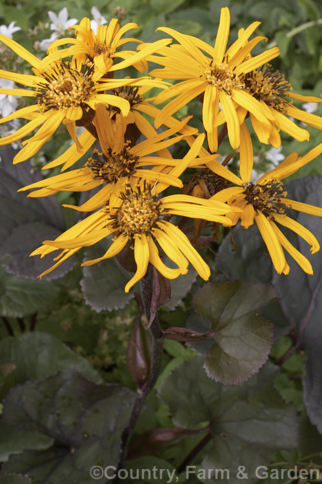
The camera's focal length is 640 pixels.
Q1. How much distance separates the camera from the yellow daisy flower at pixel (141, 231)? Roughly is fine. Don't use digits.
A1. Two hundred forty-three millimetres

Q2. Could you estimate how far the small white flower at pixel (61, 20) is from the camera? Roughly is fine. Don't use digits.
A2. Four hundred twenty-one millimetres

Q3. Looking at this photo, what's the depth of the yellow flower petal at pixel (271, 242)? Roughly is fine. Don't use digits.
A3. Two hundred fifty-one millimetres

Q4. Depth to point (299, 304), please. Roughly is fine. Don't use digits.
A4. Three hundred fifty-nine millimetres

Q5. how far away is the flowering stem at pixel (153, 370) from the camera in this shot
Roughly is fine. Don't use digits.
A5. Three hundred four millimetres

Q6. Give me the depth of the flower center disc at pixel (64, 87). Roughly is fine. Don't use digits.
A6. Two hundred forty-one millimetres

